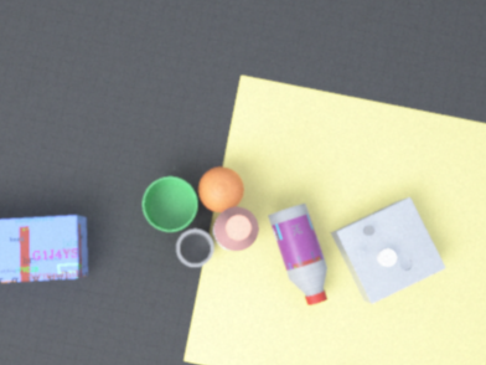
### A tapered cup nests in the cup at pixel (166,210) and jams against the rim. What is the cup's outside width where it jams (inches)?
2.8

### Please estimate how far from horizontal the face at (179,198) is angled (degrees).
0

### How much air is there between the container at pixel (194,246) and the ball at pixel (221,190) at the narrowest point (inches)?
1.3

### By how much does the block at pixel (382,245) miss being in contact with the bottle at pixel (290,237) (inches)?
1.0

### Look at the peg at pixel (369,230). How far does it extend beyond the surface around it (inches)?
0.3

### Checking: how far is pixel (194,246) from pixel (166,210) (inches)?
2.6

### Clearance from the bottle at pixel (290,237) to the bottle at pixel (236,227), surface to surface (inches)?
0.9

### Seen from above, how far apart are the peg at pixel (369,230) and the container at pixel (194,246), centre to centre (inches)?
9.5

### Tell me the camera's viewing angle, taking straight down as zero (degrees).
7

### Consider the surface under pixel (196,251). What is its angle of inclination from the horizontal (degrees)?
0

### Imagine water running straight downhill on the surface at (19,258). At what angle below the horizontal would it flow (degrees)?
0

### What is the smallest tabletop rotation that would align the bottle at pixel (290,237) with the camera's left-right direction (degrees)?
72

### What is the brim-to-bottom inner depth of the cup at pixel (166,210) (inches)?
2.0

